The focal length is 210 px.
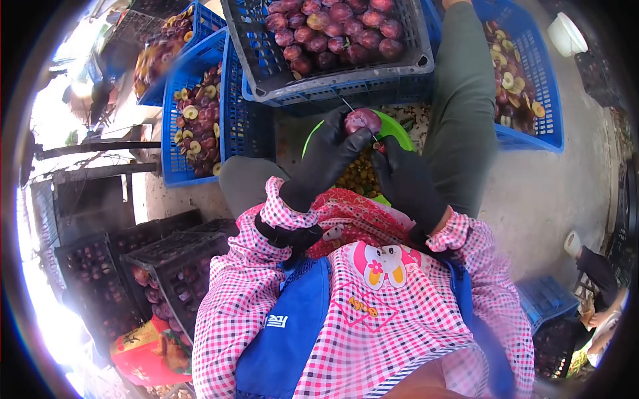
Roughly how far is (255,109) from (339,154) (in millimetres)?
611

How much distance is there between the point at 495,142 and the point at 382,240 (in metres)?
0.274

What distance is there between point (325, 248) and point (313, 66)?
449mm

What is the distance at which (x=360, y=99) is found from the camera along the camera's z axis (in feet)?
1.815

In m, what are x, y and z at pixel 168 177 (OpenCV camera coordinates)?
(-0.621, -0.106, 0.604)

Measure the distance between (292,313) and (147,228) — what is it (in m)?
0.899

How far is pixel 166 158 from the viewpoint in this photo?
0.592 m

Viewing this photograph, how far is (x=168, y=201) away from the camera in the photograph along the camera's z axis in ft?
3.335

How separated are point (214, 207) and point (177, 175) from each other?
30.8 centimetres

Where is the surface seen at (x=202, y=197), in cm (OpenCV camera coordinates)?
(-66.1, -3.8, 92.3)

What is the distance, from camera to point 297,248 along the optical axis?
360mm

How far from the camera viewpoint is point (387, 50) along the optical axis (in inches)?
14.32

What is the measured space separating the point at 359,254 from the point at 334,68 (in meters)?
0.444

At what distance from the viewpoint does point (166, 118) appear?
0.566m

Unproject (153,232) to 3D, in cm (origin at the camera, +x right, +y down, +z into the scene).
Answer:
(-78.9, 12.5, 66.2)

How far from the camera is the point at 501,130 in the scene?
1.235 feet

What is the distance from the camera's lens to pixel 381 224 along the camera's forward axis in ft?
1.175

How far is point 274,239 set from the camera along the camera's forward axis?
0.306 m
